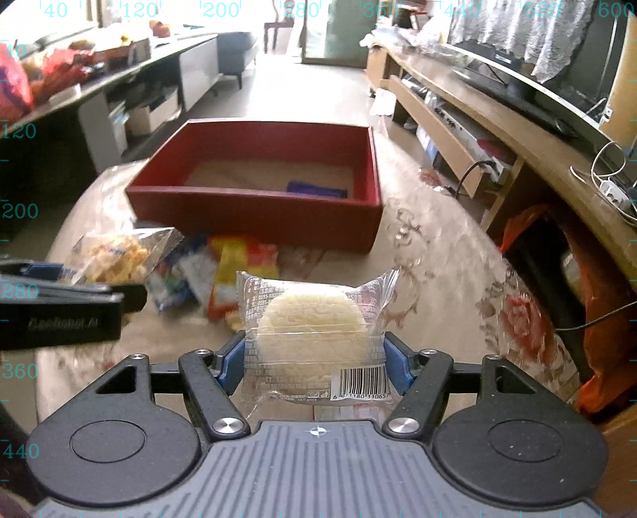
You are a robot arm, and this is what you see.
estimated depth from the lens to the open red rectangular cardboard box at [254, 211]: 28.4 cm
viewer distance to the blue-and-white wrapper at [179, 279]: 27.0 cm
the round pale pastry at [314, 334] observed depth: 12.6 cm
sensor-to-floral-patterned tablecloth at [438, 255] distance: 32.6 cm
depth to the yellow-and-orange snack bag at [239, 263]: 25.8 cm
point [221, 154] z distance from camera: 41.7 cm
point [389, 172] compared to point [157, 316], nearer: point [157, 316]
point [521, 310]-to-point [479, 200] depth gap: 17.0 cm
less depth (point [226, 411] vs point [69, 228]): point [226, 411]
